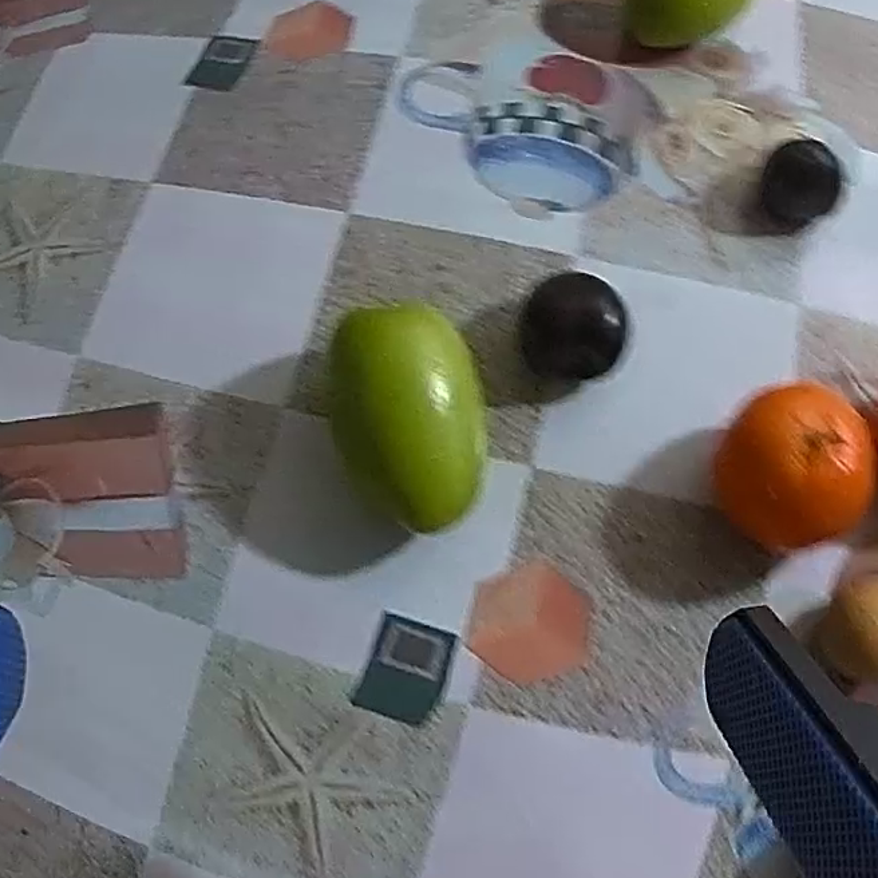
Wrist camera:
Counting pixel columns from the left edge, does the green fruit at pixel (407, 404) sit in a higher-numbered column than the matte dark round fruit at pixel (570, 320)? no
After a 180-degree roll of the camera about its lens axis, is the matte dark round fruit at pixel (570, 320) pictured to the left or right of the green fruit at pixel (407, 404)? left
